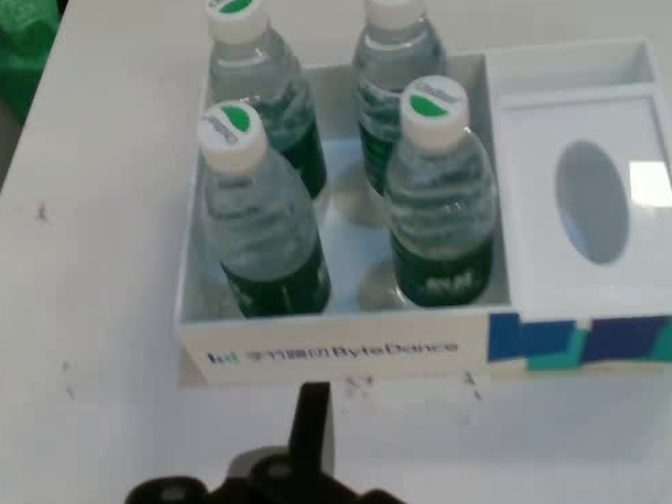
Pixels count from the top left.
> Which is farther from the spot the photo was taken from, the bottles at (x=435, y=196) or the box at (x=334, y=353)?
the box
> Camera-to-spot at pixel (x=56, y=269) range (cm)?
59.8 cm
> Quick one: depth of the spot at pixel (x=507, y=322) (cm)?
45.1 cm
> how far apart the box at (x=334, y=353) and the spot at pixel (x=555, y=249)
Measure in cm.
14.3 cm
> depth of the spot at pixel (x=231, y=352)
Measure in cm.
49.0 cm
